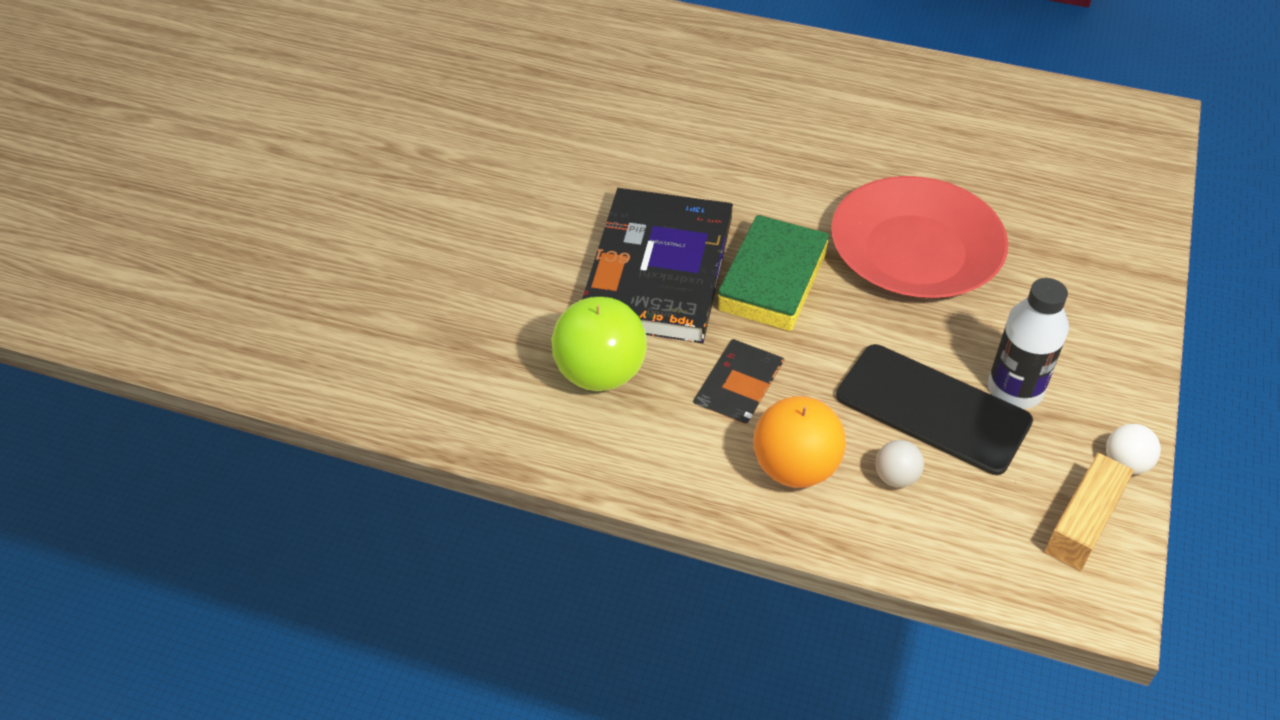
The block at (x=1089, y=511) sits 1.031 m from the camera.
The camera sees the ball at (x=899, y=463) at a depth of 1.061 m.
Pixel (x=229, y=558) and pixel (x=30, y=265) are 0.639 m apart.
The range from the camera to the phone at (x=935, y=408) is 1.134 m.
